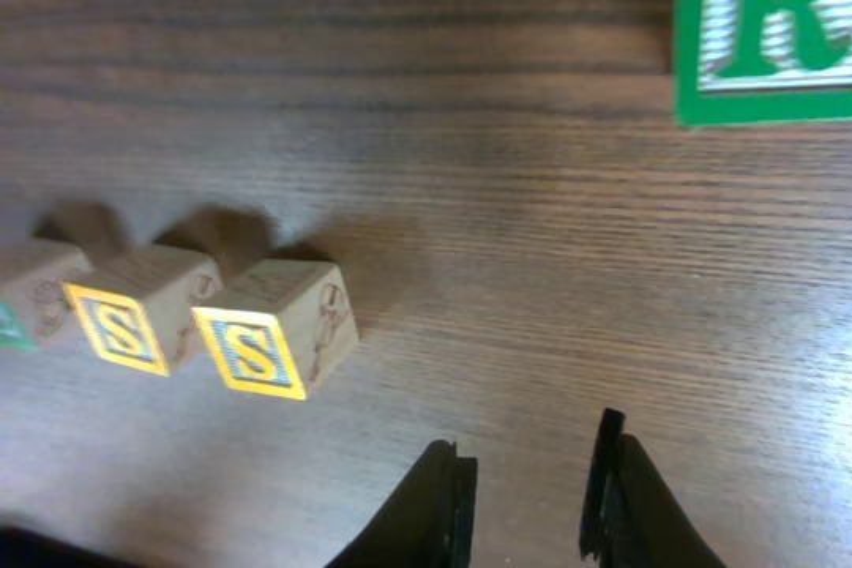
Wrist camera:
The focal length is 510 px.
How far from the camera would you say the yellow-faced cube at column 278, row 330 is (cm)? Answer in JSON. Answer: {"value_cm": 13.8}
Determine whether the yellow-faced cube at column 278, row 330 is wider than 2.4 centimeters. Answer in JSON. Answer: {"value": true}
